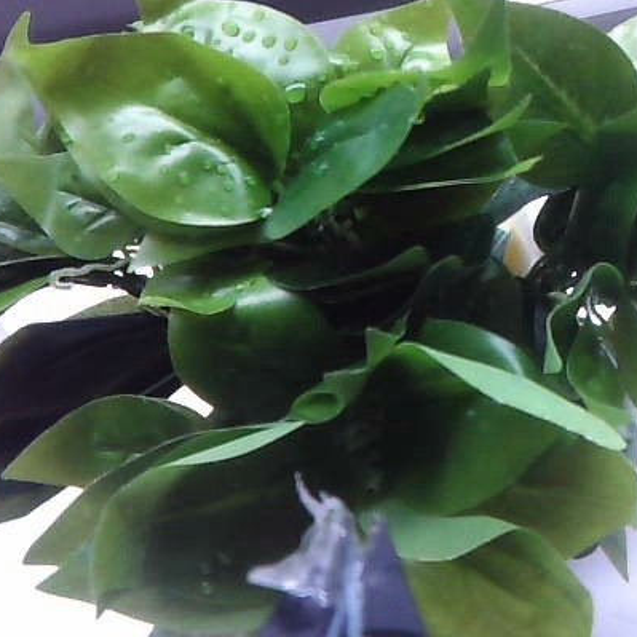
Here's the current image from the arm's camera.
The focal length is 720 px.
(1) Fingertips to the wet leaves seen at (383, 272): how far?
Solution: I estimate 9.5 cm.
